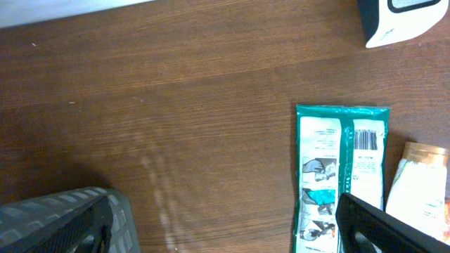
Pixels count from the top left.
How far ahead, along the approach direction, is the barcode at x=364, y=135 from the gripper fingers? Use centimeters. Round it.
About 23 cm.
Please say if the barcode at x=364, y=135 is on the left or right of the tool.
Right.
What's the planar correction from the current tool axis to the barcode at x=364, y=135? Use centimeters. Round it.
Right by 21 cm, then down by 9 cm.
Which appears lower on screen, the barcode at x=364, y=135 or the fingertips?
The fingertips.
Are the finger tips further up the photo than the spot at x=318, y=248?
Yes.
